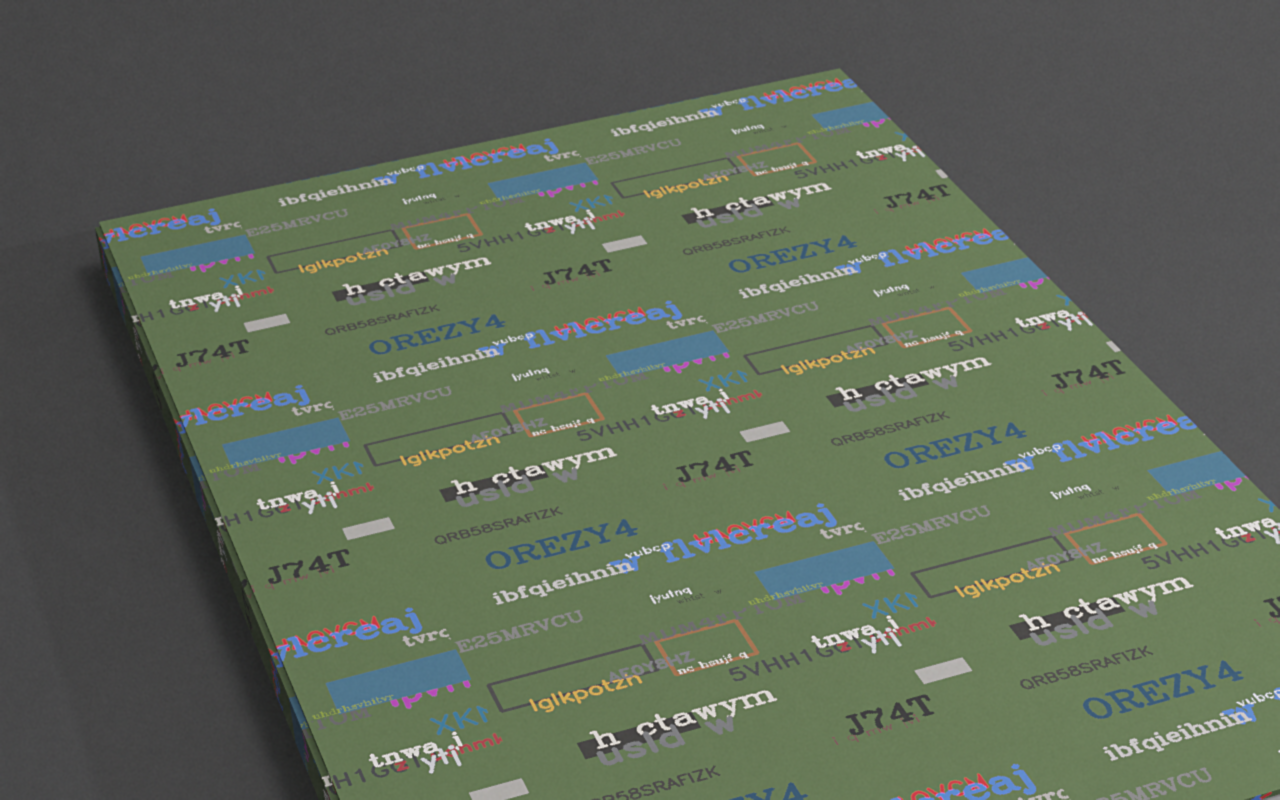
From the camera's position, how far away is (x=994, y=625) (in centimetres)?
40.8

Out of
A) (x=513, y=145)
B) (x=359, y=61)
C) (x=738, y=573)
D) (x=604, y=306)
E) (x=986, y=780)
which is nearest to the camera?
(x=986, y=780)

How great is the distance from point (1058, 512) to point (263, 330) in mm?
149

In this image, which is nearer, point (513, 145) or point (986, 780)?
point (986, 780)

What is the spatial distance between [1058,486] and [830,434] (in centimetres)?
4.0

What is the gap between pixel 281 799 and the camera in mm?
396

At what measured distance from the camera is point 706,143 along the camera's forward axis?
540mm

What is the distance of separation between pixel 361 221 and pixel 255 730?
0.139 metres

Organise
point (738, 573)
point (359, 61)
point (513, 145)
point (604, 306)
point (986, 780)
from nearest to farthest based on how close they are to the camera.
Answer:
point (986, 780) < point (738, 573) < point (604, 306) < point (513, 145) < point (359, 61)

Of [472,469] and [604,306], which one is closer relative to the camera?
[472,469]

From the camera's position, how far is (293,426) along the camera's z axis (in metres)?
0.461

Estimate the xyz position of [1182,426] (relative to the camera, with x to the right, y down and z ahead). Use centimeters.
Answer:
(9.0, 0.4, 45.0)

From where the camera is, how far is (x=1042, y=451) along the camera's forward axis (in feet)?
1.461

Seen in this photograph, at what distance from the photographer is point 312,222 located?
520 millimetres

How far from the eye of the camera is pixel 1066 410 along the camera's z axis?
17.92 inches

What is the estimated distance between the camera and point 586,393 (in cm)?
46.6

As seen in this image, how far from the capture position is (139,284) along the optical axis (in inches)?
19.81

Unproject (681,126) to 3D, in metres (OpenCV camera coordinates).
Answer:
(0.008, -0.055, 0.547)

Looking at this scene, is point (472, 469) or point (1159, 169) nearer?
point (472, 469)

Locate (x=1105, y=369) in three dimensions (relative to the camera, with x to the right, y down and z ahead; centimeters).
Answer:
(8.0, -0.5, 46.5)

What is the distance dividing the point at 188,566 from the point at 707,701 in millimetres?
99

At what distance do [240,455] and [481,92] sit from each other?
0.154 meters

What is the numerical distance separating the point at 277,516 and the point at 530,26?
20.3 centimetres
